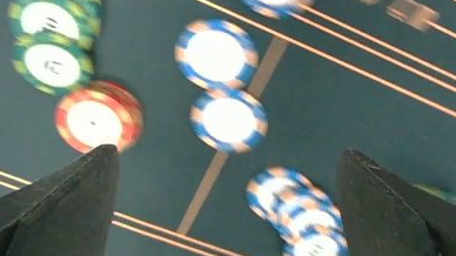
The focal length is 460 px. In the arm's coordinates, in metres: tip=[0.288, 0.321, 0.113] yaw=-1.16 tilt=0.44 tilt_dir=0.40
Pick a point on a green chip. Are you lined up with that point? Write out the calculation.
Green chip: at (47, 58)
Where the gripper would land: (229, 46)
Gap right in the image ~ -0.096 m
Gap up in the image ~ -0.004 m
Image right, in the arm's axes = (cos(yaw), sin(yaw)) = (cos(-1.16), sin(-1.16)) = (0.399, -0.917)
Image up, in the arm's axes = (-sin(yaw), cos(yaw)) = (0.917, 0.399)
Move = gap right * image right + gap up * image up = -0.096 * (0.399, -0.917) + (-0.004) * (0.917, 0.399) = (-0.042, 0.086) m
New position = tip + move = (0.288, 0.321) + (-0.042, 0.086) = (0.246, 0.407) m
Distance to move = sqrt((-0.042)**2 + 0.086**2) = 0.096 m
Lined up (within 0.02 m)? 0.096 >= 0.02, so no
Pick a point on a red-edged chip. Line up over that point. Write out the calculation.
Red-edged chip: at (94, 116)
Where the gripper would land: (229, 46)
Gap right in the image ~ -0.073 m
Gap up in the image ~ -0.036 m
Image right, in the arm's axes = (cos(yaw), sin(yaw)) = (cos(-1.16), sin(-1.16)) = (0.399, -0.917)
Image up, in the arm's axes = (-sin(yaw), cos(yaw)) = (0.917, 0.399)
Move = gap right * image right + gap up * image up = -0.073 * (0.399, -0.917) + (-0.036) * (0.917, 0.399) = (-0.062, 0.053) m
New position = tip + move = (0.288, 0.321) + (-0.062, 0.053) = (0.226, 0.374) m
Distance to move = sqrt((-0.062)**2 + 0.053**2) = 0.082 m
Lined up before moving (within 0.02 m)? 0.082 >= 0.02, so no
